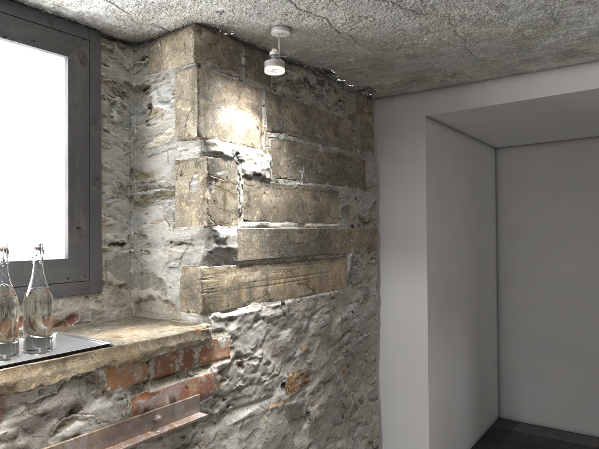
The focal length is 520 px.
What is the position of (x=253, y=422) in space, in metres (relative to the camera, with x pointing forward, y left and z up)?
(2.02, 0.18, -0.77)

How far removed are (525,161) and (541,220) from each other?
44 cm

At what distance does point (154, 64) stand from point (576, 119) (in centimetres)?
234

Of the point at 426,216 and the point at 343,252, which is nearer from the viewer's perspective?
the point at 343,252

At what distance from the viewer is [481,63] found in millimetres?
2337

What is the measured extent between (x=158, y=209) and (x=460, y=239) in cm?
198

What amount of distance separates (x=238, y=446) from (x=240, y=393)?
0.19 metres

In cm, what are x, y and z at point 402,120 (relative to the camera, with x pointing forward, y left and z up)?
(286, -57, 57)

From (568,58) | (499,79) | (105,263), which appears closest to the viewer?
(105,263)

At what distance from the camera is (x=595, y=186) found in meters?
3.51

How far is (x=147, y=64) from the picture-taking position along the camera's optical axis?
6.60 feet

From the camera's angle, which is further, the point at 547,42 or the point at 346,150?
the point at 346,150

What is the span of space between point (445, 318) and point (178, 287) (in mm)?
1705

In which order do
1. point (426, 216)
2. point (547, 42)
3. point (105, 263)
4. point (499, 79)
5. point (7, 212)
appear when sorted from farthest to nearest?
point (426, 216)
point (499, 79)
point (547, 42)
point (105, 263)
point (7, 212)

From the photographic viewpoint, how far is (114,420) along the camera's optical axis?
1.50m

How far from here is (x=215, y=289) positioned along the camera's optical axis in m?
1.87

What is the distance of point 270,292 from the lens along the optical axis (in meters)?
2.13

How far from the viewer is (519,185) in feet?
12.4

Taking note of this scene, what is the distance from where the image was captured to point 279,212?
7.19 ft

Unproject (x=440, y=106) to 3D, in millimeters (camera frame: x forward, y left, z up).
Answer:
(2729, -743, 623)

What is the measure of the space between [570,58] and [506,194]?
1677 millimetres

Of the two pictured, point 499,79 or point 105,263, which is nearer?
point 105,263

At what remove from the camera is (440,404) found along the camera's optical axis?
289cm
